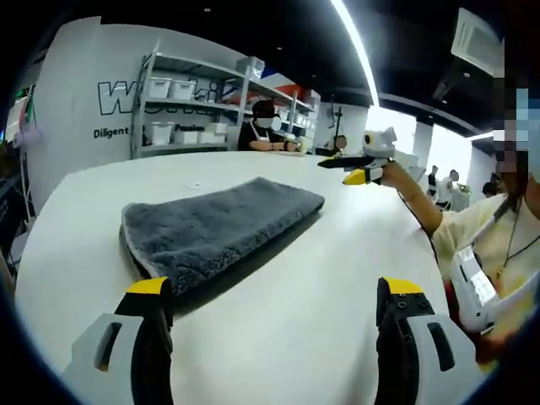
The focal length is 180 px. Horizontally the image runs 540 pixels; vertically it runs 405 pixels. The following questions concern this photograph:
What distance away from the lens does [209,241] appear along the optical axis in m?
0.183

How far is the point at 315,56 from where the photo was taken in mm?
2700

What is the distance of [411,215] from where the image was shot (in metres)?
0.472

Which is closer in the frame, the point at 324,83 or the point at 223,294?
the point at 223,294

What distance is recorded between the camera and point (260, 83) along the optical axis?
2.561m

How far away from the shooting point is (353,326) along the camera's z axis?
132 mm

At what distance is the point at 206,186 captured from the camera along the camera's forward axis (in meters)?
0.460

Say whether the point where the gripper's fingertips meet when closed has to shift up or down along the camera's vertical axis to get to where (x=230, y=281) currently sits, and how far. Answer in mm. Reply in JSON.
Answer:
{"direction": "down", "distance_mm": 36}

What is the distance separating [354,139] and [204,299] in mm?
6218

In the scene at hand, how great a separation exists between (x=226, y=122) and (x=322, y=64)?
254.1 centimetres

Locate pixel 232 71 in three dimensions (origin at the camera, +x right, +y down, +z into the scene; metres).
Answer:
(-0.598, -1.925, 2.067)

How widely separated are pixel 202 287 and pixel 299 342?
110 millimetres

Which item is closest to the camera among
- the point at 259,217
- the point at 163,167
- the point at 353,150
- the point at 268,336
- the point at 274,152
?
the point at 268,336

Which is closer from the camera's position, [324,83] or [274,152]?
[274,152]

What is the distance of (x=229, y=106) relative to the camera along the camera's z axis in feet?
7.392

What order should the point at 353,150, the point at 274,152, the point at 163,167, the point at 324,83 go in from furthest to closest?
the point at 353,150
the point at 324,83
the point at 274,152
the point at 163,167

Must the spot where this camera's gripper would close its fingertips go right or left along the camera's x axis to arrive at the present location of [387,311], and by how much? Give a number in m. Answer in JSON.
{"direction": "right", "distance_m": 0.062}

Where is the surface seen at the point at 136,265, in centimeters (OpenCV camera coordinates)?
(-13.9, 6.4, 13.4)

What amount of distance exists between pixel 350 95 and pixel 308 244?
633.0 cm

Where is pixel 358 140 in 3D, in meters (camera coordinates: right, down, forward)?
(2.819, -2.051, 5.216)

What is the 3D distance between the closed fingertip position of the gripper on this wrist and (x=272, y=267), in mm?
93

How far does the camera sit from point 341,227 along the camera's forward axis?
0.340m

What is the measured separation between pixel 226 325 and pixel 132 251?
0.390 feet

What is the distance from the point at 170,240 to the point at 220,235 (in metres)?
0.060

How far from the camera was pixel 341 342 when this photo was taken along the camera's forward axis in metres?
0.116

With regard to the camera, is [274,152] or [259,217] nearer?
[259,217]

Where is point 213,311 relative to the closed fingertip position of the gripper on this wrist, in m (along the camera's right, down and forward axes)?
(-0.052, 0.051, 0.013)
